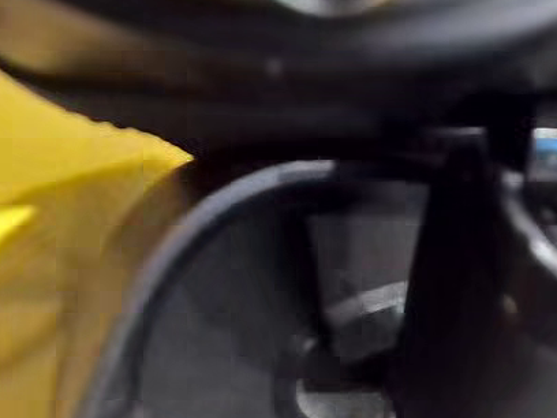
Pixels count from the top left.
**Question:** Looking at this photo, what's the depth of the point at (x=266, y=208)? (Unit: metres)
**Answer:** 0.068m.

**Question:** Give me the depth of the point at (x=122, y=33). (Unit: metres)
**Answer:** 0.047m.

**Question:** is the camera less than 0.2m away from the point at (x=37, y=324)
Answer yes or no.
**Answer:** Yes.

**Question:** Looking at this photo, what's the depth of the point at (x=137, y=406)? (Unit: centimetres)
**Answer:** 9.0cm.

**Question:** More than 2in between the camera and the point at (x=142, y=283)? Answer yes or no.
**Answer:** Yes.

